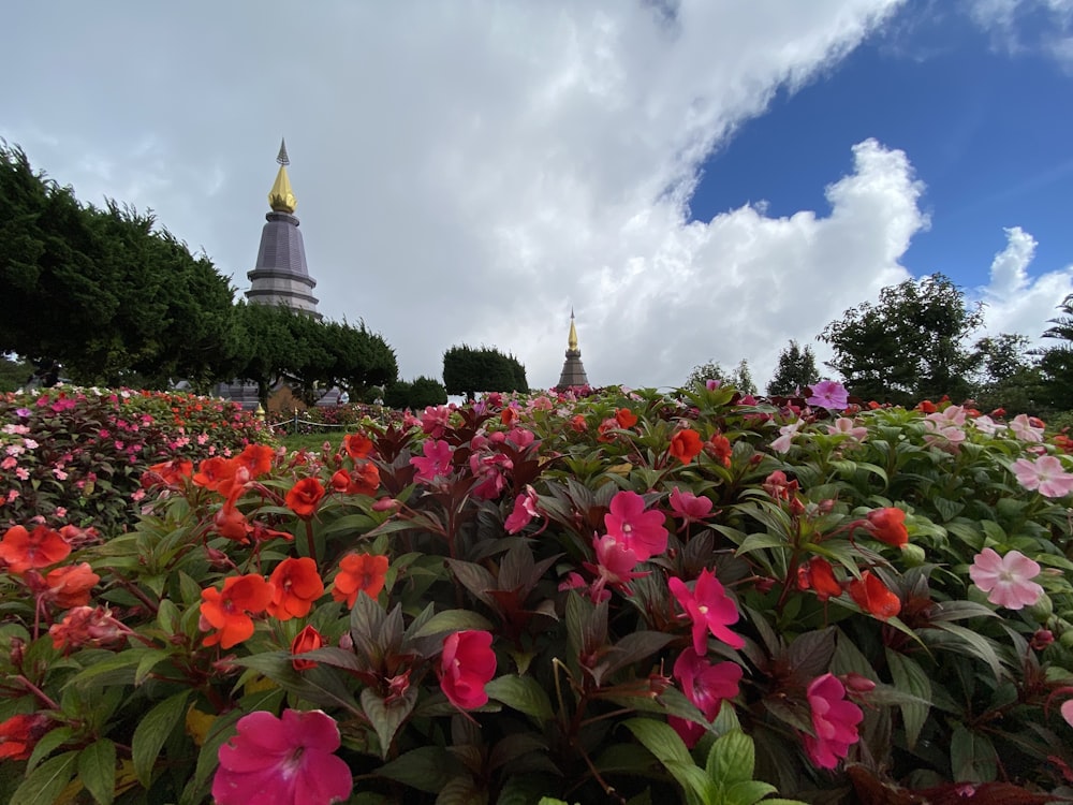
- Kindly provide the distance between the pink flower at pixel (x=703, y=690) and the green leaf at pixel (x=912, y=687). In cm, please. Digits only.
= 17.9
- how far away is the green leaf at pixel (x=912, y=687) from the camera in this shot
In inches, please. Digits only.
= 17.7
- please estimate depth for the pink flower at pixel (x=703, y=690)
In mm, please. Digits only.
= 394
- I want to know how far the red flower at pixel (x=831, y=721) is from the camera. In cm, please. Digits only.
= 37.6
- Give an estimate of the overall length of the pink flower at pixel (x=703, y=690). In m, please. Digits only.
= 0.055
